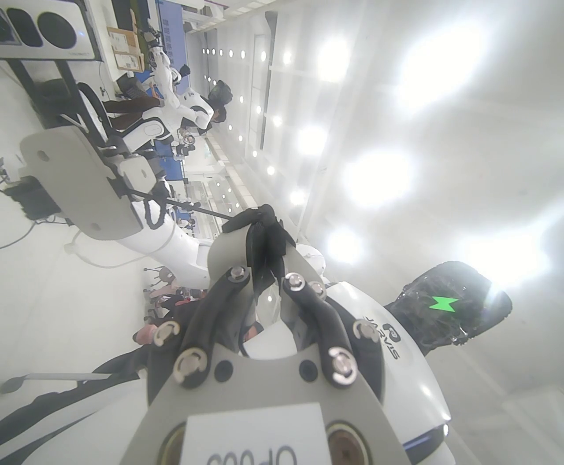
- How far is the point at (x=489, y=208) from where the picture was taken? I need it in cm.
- Looks like 244.1 centimetres.
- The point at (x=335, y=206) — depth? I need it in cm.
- Around 449.6 centimetres.
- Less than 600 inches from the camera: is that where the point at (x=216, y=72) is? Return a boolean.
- True
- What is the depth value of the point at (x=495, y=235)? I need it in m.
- Maybe 2.425 metres.
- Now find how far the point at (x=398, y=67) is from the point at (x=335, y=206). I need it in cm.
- It's about 250.5 centimetres.
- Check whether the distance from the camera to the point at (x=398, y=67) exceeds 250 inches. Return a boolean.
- False
